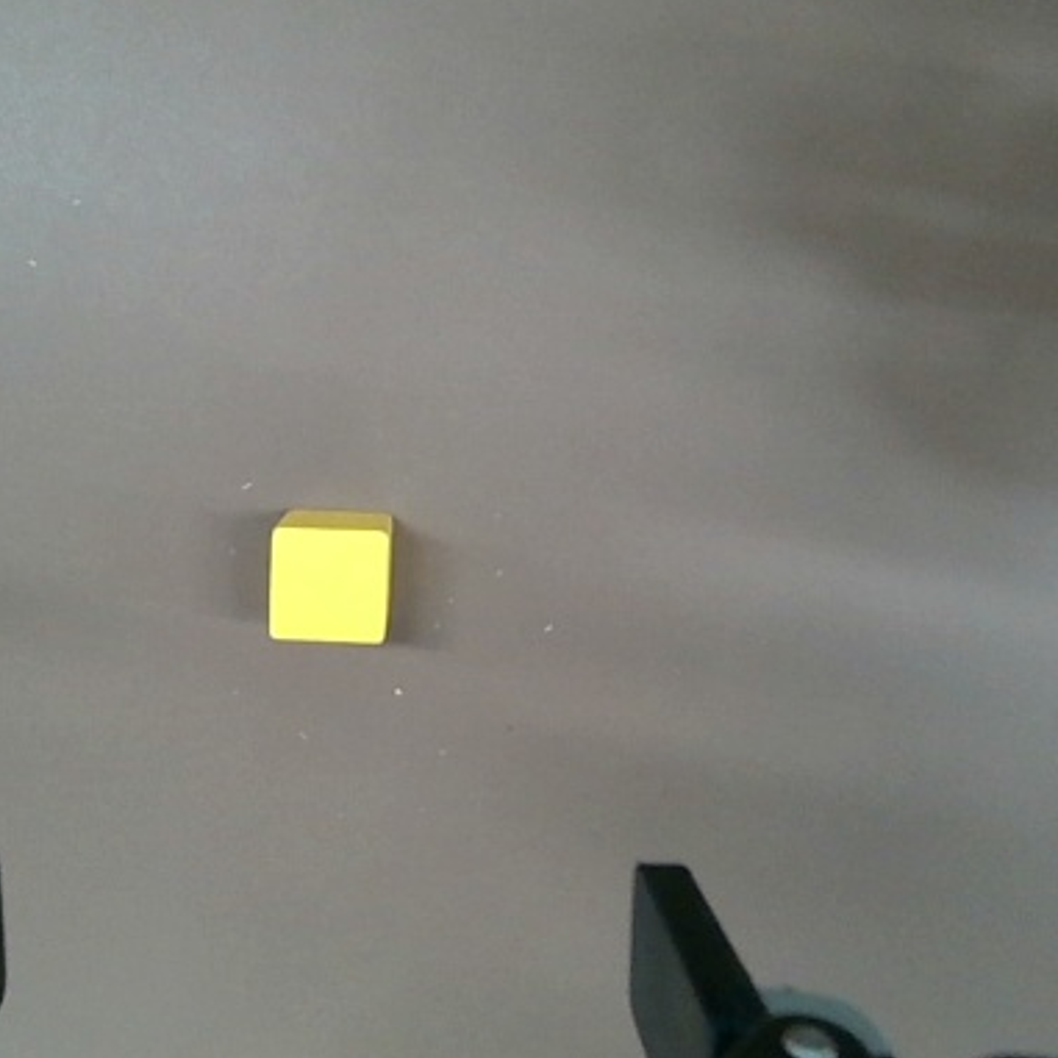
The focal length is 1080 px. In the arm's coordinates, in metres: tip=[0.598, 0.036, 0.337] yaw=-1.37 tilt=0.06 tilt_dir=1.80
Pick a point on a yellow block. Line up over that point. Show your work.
Yellow block: pixel (326, 556)
Spot straight below the gripper: (413, 540)
Error right in the image ≈ -0.035 m
Error up in the image ≈ 0.001 m
Image right, in the arm's axes = (cos(yaw), sin(yaw)) = (cos(-1.37), sin(-1.37)) = (0.199, -0.980)
Image up, in the arm's axes = (-sin(yaw), cos(yaw)) = (0.980, 0.199)
Move = error right * image right + error up * image up = -0.035 * (0.199, -0.980) + 0.001 * (0.980, 0.199) = (-0.006, 0.034) m
New position = tip + move = (0.598, 0.036) + (-0.006, 0.034) = (0.592, 0.070) m
Distance to move = sqrt((-0.006)^2 + 0.034^2) = 0.035 m
Already lined up (within 0.02 m)? 0.035 >= 0.02, so no
